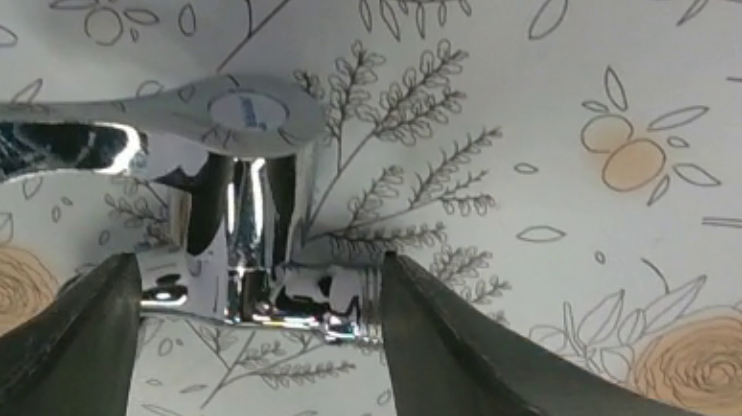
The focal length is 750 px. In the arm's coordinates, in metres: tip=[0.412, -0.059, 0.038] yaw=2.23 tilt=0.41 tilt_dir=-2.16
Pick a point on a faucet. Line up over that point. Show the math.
Faucet: pixel (227, 140)
Spot straight below the gripper: (260, 264)
Gap right in the picture ≈ -0.005 m
Gap up in the picture ≈ 0.029 m
Picture right, in the arm's axes = (cos(yaw), sin(yaw)) = (cos(2.23), sin(2.23)) = (-0.612, 0.790)
Picture up, in the arm's axes = (-sin(yaw), cos(yaw)) = (-0.790, -0.612)
Move = gap right · picture right + gap up · picture up = -0.005 · (-0.612, 0.790) + 0.029 · (-0.790, -0.612) = (-0.020, -0.022) m
Goal = tip + move = (0.412, -0.059) + (-0.020, -0.022) = (0.392, -0.081) m
Distance to move = √((-0.020)² + (-0.022)²) = 0.030 m
Lined up before the move (within 0.02 m)? 0.030 ≥ 0.02, so no
